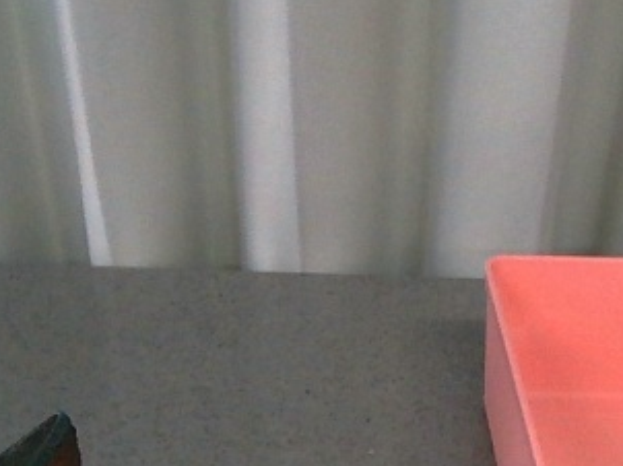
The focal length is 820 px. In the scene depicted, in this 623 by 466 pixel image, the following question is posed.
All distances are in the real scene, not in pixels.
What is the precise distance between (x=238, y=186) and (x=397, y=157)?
0.140 meters

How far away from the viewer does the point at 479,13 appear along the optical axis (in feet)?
2.002

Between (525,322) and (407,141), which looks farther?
(407,141)

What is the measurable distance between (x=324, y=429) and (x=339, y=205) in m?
0.222

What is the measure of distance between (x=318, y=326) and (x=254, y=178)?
138 millimetres

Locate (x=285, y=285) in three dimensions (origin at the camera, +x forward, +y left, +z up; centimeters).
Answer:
(71.1, 2.2, -4.6)

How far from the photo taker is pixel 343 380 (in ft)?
1.933

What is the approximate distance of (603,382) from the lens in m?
0.567

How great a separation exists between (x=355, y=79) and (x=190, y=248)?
22.5 centimetres

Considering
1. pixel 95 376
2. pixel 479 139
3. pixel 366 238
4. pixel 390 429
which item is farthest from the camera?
pixel 366 238

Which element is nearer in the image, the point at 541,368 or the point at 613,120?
the point at 541,368

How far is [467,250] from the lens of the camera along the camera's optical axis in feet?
2.354

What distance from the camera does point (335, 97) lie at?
647mm

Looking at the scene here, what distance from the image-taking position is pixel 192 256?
2.491 ft

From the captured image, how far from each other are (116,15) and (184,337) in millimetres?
250

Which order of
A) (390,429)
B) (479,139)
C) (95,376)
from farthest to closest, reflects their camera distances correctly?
(479,139) → (95,376) → (390,429)

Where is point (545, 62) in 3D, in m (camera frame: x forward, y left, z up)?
(0.614, -0.176, 0.128)

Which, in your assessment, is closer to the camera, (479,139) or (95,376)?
(95,376)

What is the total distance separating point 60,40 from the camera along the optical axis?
63.8 cm

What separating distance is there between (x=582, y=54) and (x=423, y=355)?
0.266 meters

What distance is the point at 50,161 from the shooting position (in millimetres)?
746

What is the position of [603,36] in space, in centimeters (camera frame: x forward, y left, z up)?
(64.2, -23.0, 15.5)

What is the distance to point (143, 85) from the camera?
26.15 inches
